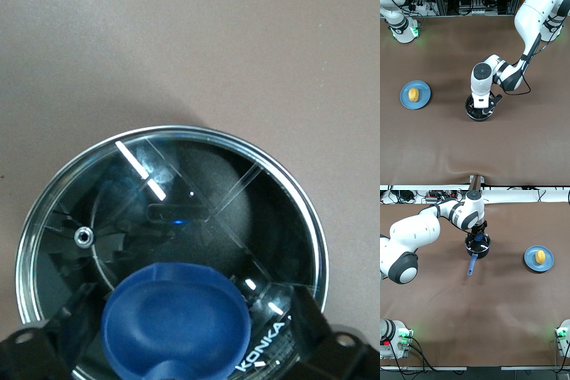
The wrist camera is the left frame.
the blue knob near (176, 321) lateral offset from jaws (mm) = 7 to the left
